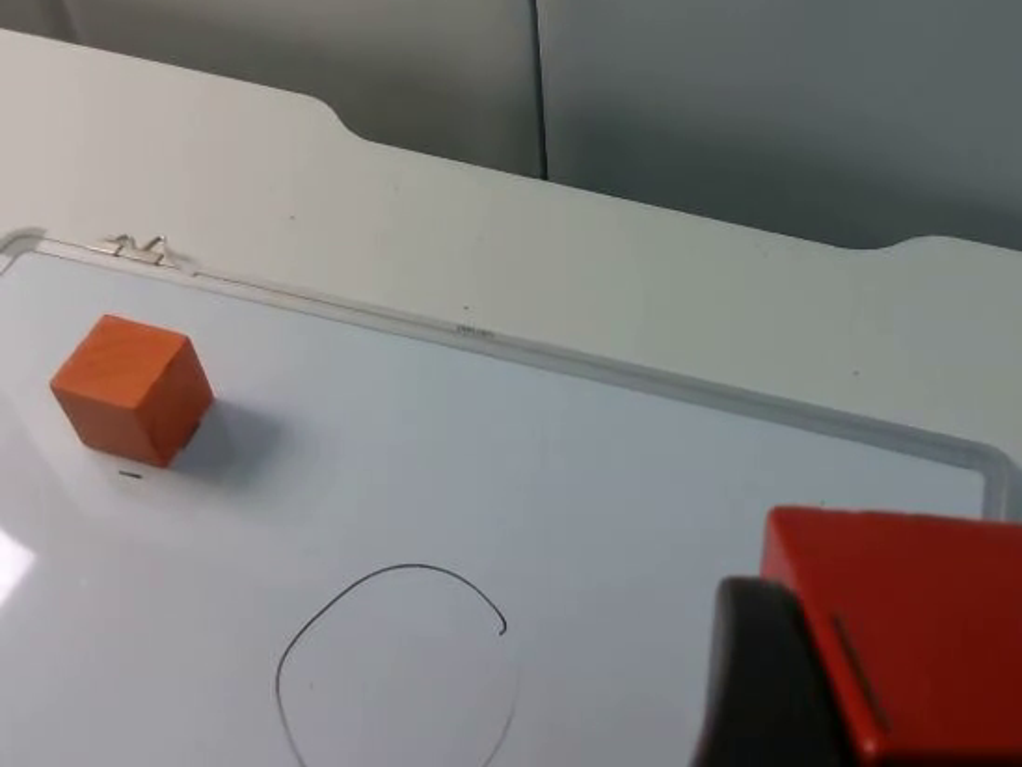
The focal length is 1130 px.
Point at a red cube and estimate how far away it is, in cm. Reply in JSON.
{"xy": [985, 617], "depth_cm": 11.3}
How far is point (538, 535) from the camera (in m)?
0.555
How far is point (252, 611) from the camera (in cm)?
53.0
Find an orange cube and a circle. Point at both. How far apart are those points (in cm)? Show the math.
Orange cube: at (129, 390), depth ≈ 54.7 cm
Circle: at (395, 665), depth ≈ 51.2 cm
Difference in the image plane ≈ 18.1 cm
Depth difference = 54.7 − 51.2 = 3.5 cm
Straight-line distance = √(difference in the image plane² + depth difference²) = √(18.1² + 3.5²) = 18.4 cm
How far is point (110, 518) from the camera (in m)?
0.563
